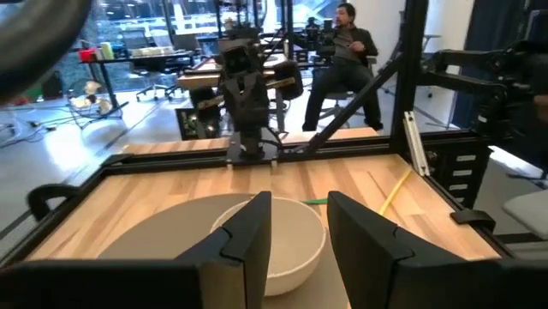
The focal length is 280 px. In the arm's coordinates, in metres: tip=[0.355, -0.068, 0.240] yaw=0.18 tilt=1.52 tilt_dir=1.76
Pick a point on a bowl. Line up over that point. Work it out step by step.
Bowl: pixel (299, 249)
Spot straight below the gripper: below the picture
Error right in the picture ≈ -0.001 m
Error up in the picture ≈ 0.206 m
Picture right, in the arm's axes = (cos(yaw), sin(yaw)) = (cos(0.18), sin(0.18)) = (0.984, 0.179)
Picture up, in the arm's axes = (-sin(yaw), cos(yaw)) = (-0.179, 0.984)
Move = error right * picture right + error up * picture up = -0.001 * (0.984, 0.179) + 0.206 * (-0.179, 0.984) = (-0.038, 0.203) m
Target = tip + move = (0.355, -0.068) + (-0.038, 0.203) = (0.317, 0.135) m
Distance to move = sqrt((-0.038)^2 + 0.203^2) = 0.207 m
Lined up to begin with (within 0.02 m)? 0.207 >= 0.02, so no
